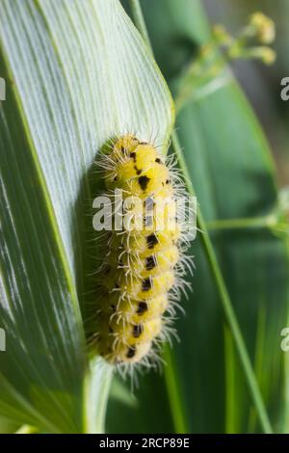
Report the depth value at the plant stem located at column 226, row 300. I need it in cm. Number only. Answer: 8.0
